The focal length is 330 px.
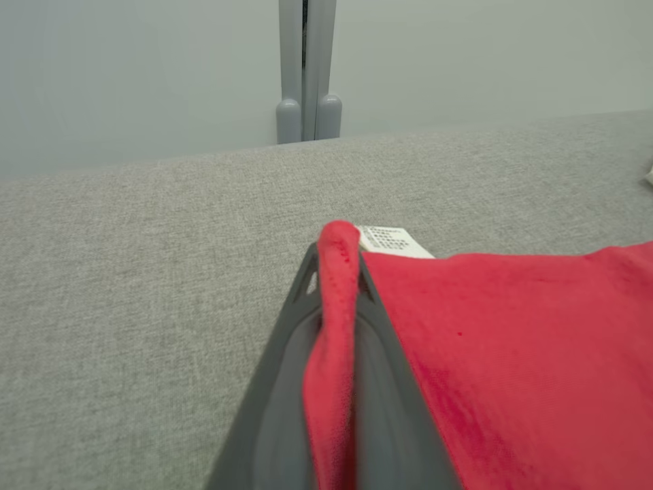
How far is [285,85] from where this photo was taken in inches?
19.30

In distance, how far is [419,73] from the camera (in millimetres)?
544

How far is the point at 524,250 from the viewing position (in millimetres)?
155

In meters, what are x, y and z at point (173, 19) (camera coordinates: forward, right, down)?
(0.384, -0.186, -0.275)

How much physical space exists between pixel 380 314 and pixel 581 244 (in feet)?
0.46

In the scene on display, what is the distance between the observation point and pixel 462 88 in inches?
23.28

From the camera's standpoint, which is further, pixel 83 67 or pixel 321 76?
pixel 321 76

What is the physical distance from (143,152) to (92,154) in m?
0.07

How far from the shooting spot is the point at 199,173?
18.6 cm

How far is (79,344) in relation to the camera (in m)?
0.11

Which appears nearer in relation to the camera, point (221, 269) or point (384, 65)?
point (221, 269)

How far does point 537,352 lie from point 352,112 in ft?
1.71

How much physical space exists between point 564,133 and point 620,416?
0.721 ft

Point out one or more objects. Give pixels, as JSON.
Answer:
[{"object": "care label", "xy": [394, 239]}]

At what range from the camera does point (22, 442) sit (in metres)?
0.09

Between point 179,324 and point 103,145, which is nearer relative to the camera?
point 179,324

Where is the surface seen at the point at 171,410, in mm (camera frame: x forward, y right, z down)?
(100, -47, 50)

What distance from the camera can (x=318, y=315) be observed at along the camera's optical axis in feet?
0.25
